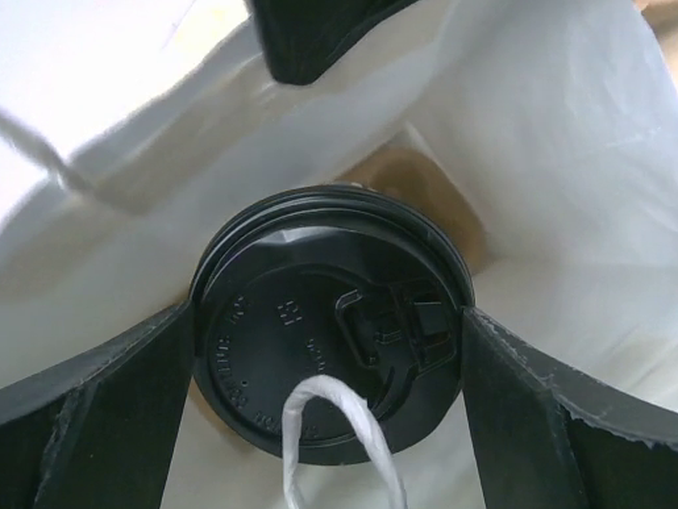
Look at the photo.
**Is the distance from the camera to the spot at pixel (417, 351) smaller than the distance from the camera to the spot at pixel (170, 23)?**
Yes

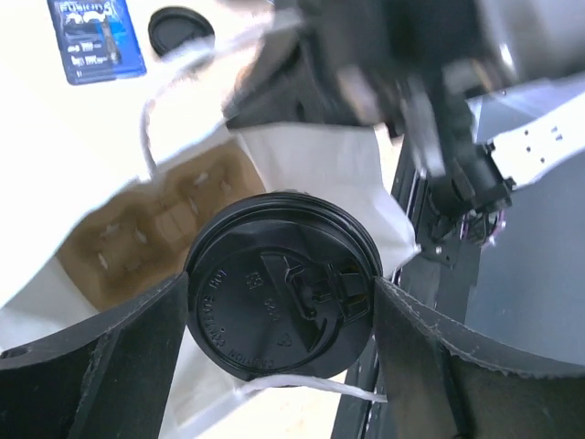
**Is the distance from the camera to the spot at pixel (115, 364) smaller than the distance from the camera to the spot at pixel (515, 275)?**
Yes

